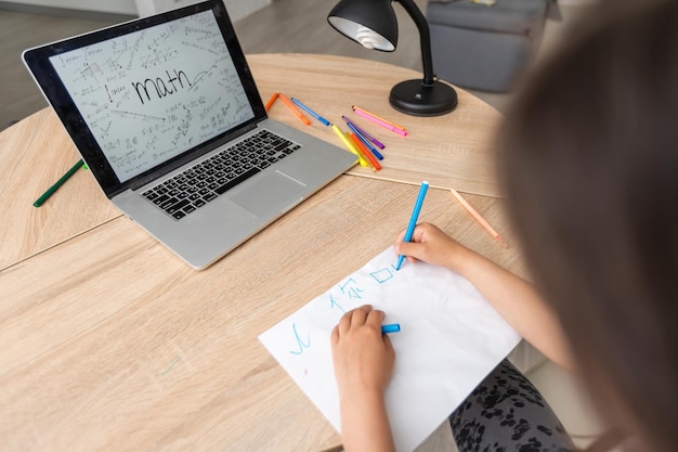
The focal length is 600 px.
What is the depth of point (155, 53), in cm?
100.9
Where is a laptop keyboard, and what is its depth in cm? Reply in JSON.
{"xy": [219, 173], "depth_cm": 102.9}
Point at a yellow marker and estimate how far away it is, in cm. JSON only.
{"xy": [348, 144], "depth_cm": 110.3}
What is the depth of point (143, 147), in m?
1.001
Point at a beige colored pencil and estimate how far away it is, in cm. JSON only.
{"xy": [479, 218], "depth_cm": 94.1}
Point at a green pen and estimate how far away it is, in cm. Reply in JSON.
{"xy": [59, 183], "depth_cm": 104.4}
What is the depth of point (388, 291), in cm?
84.4
